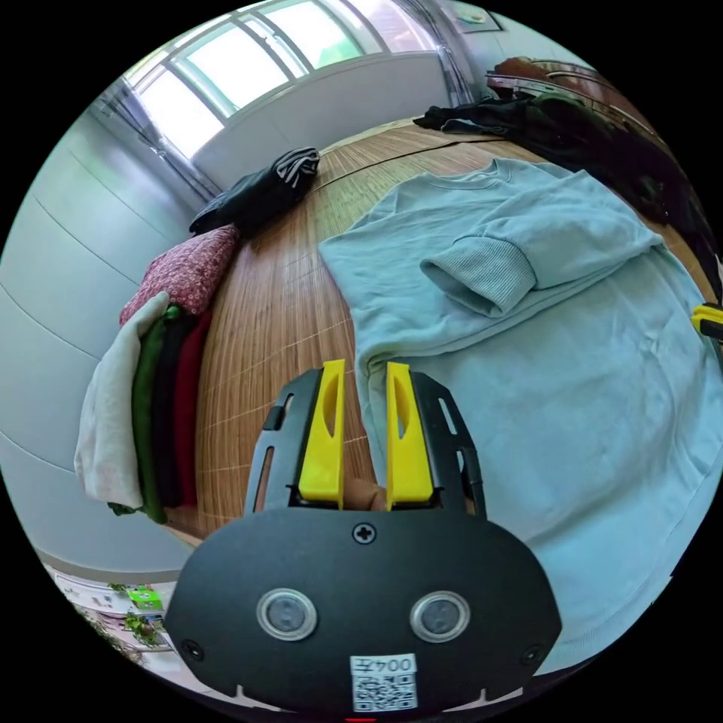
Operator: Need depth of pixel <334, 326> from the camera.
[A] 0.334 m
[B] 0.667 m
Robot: A
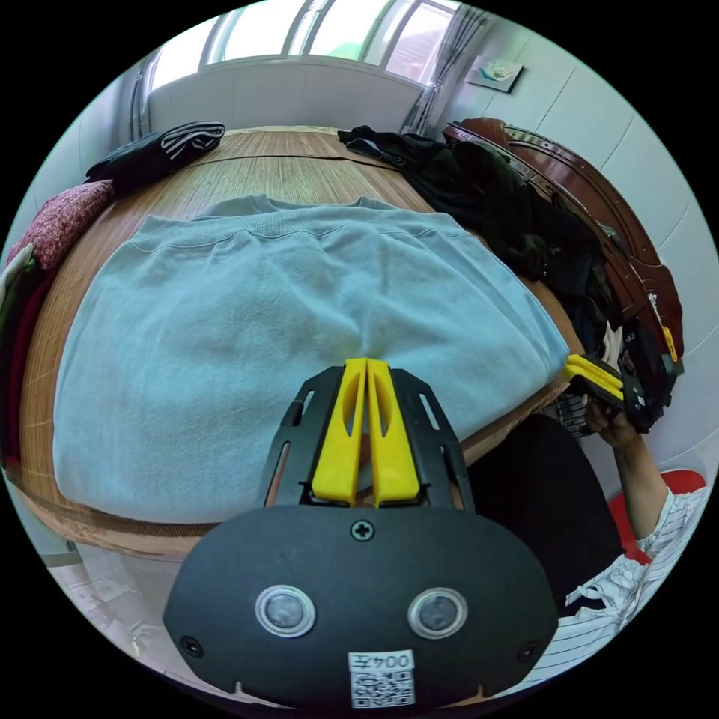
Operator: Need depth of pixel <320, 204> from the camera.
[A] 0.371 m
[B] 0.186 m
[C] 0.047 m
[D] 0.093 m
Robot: A
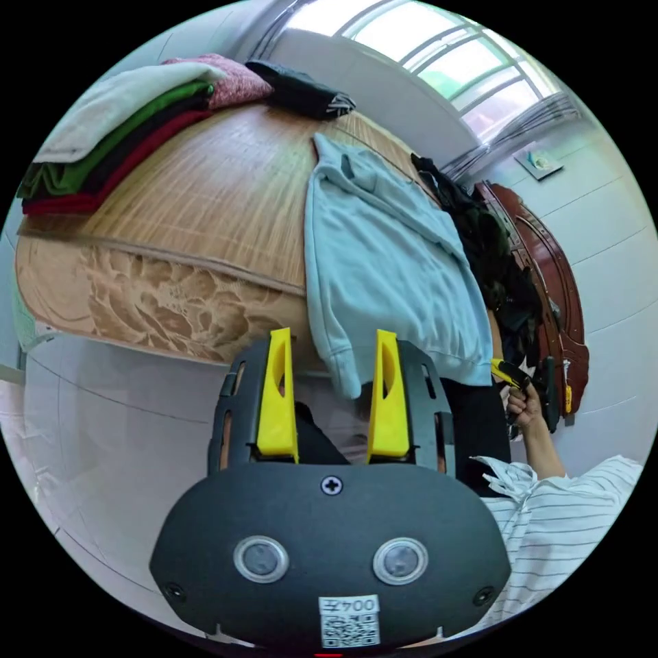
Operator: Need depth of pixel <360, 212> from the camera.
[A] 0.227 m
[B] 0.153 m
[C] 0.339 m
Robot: C
